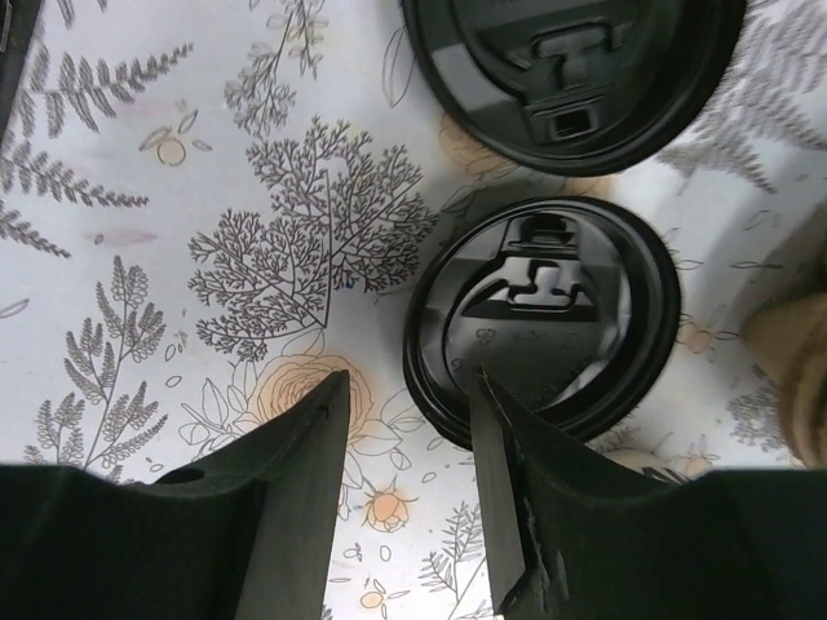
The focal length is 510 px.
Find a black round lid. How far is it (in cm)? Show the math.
Location: (573, 87)
Endpoints: (432, 87), (713, 87)
Size in pixels = 713 - 432 = 281 px
Actual size ≈ 7.6 cm
Distance = focal length · actual size / size in pixels = 510 · 7.6 / 281 = 13.8 cm
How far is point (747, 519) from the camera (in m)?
0.032
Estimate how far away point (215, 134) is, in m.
0.141
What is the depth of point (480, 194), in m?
0.159
